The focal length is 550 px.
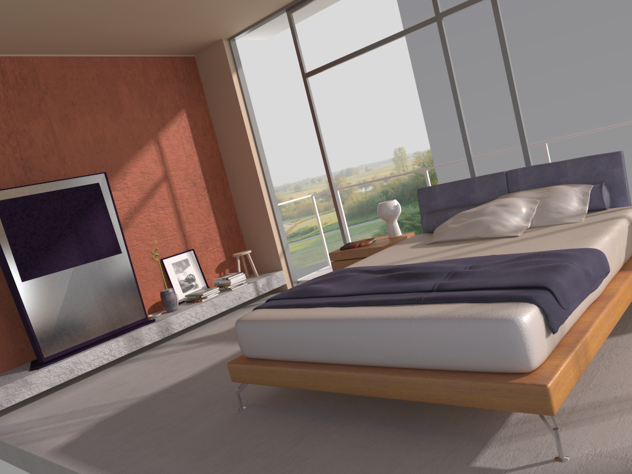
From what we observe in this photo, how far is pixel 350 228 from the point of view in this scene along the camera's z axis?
24.3 meters

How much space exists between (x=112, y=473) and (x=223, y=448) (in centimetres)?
63

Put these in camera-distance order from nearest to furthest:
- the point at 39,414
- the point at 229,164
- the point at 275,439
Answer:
1. the point at 275,439
2. the point at 39,414
3. the point at 229,164

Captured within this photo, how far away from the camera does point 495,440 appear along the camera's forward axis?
7.69 ft

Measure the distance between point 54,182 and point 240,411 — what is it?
120 inches

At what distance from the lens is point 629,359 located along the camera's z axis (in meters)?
2.77

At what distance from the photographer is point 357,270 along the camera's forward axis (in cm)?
374

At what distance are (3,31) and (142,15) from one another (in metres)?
1.20

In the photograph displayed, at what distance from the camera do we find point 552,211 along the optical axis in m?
3.79

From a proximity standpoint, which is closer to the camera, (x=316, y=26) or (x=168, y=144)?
(x=168, y=144)

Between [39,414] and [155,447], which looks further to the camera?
[39,414]

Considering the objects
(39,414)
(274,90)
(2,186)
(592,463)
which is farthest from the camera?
(274,90)

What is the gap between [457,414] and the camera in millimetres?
2657

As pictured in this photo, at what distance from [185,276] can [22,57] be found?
9.21ft

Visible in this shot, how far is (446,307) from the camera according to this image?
2470mm

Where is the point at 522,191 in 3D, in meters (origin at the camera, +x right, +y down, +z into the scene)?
(1.56, -0.34, 4.14)

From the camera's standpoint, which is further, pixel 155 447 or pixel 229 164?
pixel 229 164

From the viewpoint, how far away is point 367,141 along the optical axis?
2412cm

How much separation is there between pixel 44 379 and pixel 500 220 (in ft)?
12.9

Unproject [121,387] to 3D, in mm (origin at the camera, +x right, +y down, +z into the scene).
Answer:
(-1607, 1245, 4517)

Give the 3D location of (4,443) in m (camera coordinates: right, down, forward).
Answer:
(-2.23, 1.48, 3.91)

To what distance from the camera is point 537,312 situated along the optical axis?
223cm

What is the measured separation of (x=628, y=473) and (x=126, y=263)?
184 inches
